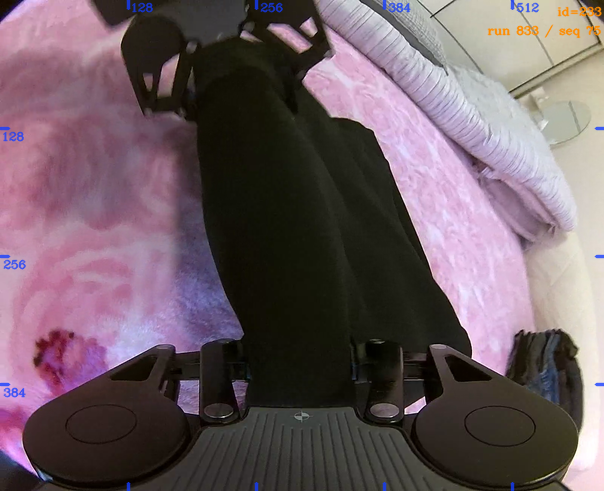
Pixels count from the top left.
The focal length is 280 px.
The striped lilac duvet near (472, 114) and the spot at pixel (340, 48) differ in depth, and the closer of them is the spot at pixel (340, 48).
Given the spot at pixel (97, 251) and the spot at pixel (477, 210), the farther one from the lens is the spot at pixel (477, 210).
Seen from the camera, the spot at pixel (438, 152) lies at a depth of 54.3 cm.
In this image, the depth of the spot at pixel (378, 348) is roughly 9.0 cm.
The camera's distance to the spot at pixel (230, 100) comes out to 14.2 cm.
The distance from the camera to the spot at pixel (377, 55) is 50.7 cm.
